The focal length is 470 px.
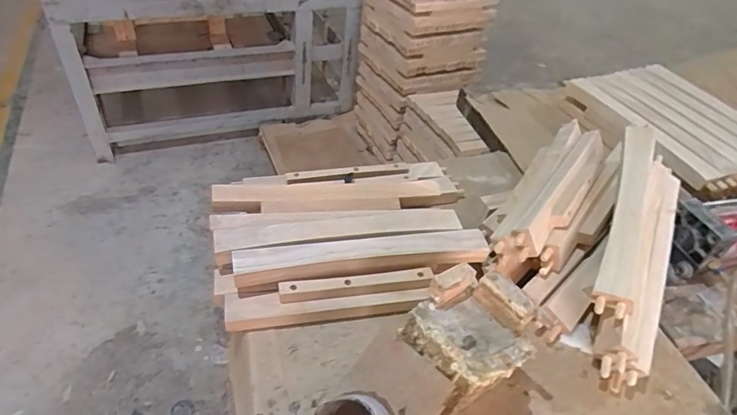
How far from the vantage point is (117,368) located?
4.713ft

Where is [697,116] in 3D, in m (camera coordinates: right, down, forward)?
(0.723, -0.199, 1.099)

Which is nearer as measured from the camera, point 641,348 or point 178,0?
point 641,348

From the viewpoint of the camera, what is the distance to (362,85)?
2.361 meters

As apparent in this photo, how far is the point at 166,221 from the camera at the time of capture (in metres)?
1.949

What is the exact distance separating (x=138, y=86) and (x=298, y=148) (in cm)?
79.4

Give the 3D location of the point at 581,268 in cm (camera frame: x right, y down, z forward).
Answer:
(33.3, 9.8, 76.0)

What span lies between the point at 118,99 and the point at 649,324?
2298 millimetres

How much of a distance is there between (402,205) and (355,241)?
0.143 m

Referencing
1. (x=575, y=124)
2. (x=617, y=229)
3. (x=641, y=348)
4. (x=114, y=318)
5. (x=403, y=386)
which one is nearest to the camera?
(x=403, y=386)

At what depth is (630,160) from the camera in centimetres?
82.5

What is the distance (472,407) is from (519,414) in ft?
0.198

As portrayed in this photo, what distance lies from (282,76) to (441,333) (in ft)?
6.810

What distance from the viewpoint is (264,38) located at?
2436mm

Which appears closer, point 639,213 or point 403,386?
point 403,386

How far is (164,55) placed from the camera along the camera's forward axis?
6.949ft

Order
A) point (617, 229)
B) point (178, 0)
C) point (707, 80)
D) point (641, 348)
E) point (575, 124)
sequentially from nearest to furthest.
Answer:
point (641, 348) → point (617, 229) → point (575, 124) → point (707, 80) → point (178, 0)

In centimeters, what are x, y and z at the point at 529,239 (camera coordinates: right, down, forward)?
(23.0, 4.8, 68.9)

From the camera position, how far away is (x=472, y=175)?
988 millimetres

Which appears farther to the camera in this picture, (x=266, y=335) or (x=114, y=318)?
(x=114, y=318)

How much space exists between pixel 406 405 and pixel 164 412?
1139mm

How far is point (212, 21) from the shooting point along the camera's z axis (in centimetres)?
225.6

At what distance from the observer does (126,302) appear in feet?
5.353
